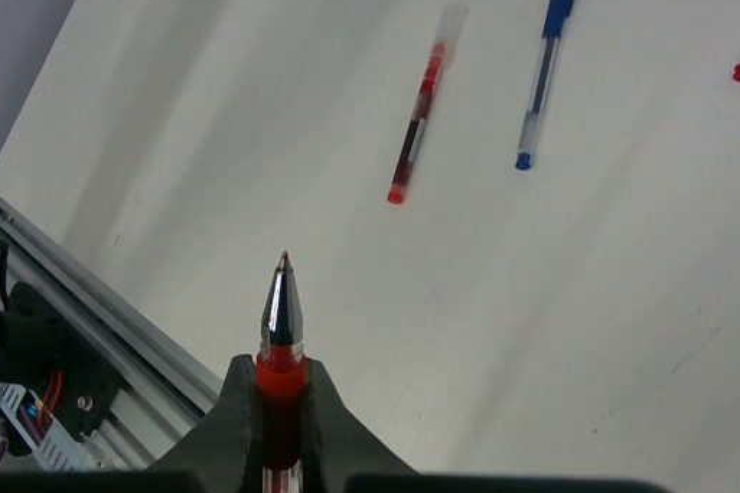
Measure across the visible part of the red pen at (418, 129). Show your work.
Physical span ≈ 14.6 cm
Endpoints: (396, 204), (455, 5)
Span in the image = sqrt((455 - 396)^2 + (204 - 5)^2) = 208 px
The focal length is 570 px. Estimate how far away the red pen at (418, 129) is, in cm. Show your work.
Depth = focal length * physical span / span in the image = 570 * 14.6 / 208 = 40.0 cm
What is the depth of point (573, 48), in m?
0.334
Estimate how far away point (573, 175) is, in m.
0.318
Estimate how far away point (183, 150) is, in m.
0.504
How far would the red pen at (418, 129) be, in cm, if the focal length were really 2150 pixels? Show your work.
Depth = focal length * physical span / span in the image = 2150 * 14.6 / 208 = 150.9 cm
